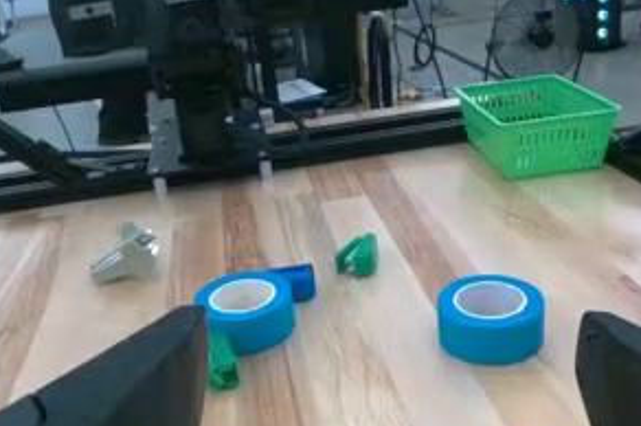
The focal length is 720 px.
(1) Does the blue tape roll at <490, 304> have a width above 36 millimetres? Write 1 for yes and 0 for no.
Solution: 1
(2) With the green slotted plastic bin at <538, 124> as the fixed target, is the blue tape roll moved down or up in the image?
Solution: up
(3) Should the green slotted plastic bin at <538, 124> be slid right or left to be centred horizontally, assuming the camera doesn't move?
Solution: left
